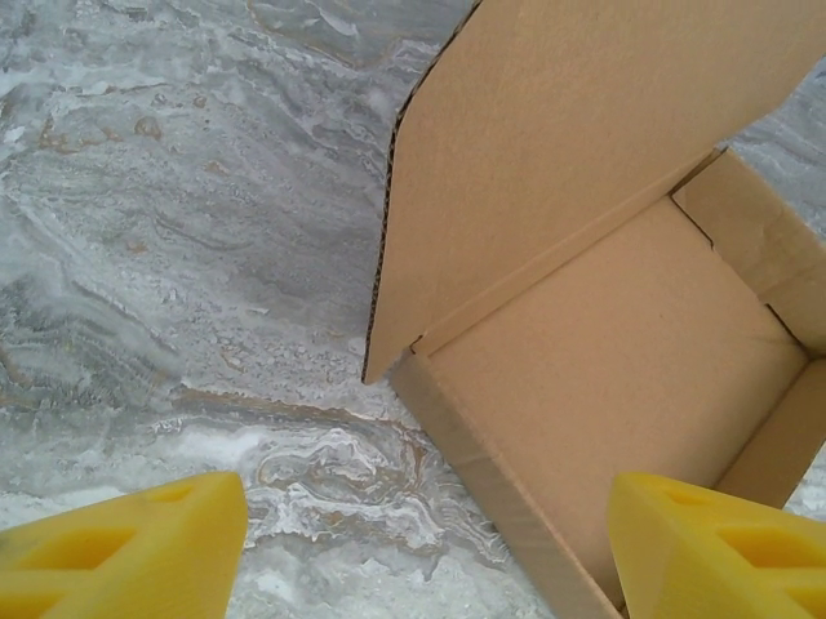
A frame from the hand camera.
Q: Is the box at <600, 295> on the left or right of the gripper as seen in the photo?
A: Hmm, right.
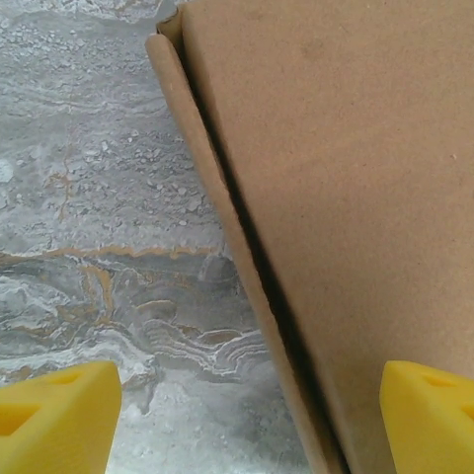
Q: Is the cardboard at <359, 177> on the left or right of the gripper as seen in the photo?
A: Hmm, right.
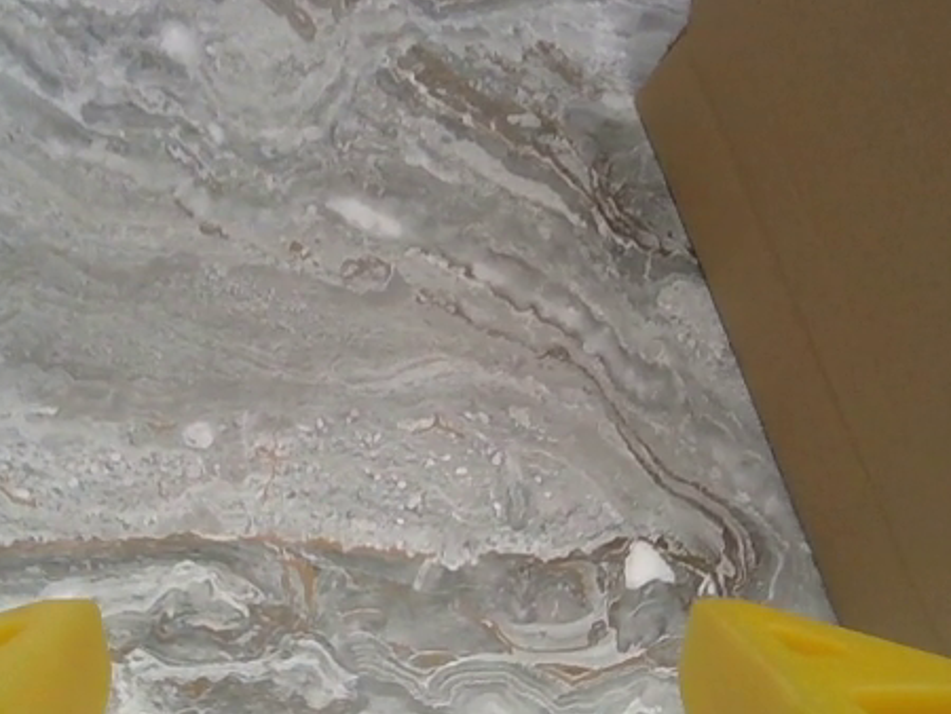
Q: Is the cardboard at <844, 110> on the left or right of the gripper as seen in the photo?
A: Hmm, right.
